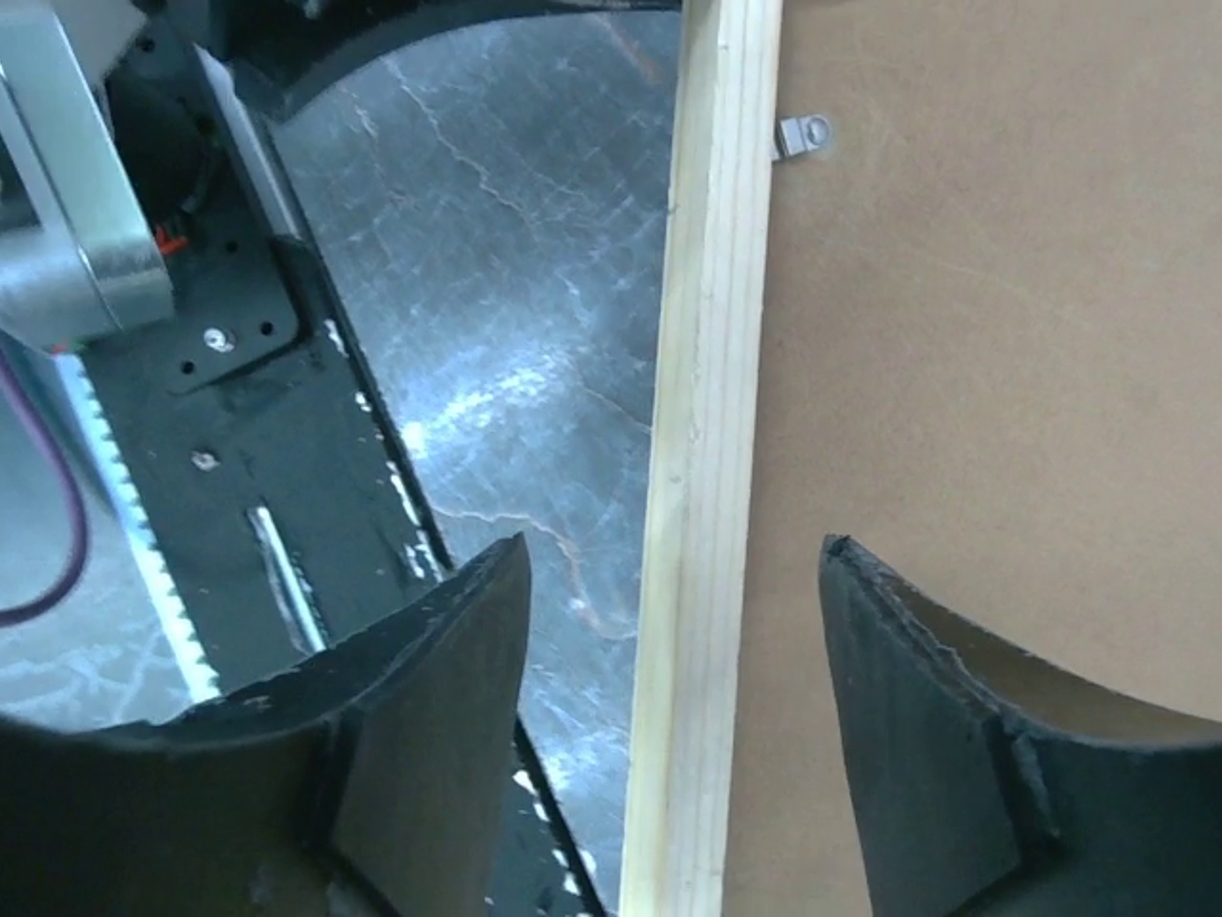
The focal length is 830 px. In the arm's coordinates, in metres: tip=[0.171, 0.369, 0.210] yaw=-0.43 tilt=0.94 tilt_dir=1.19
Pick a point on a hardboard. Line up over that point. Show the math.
Hardboard: at (1196, 421)
Going straight down, the gripper lands at: (714, 524)
Gap right in the picture ≈ 0.133 m
Gap up in the picture ≈ 0.030 m
Picture right, in the arm's axes = (cos(yaw), sin(yaw)) = (cos(-0.43), sin(-0.43)) = (0.909, -0.417)
Picture up, in the arm's axes = (-sin(yaw), cos(yaw)) = (0.417, 0.909)
Move = gap right × picture right + gap up × picture up = 0.133 × (0.909, -0.417) + 0.030 × (0.417, 0.909) = (0.133, -0.028) m
Target = tip + move = (0.171, 0.369) + (0.133, -0.028) = (0.304, 0.341) m
Length of the move = √(0.133² + (-0.028)²) = 0.136 m
Lined up already (within 0.02 m)? 0.136 ≥ 0.02, so no
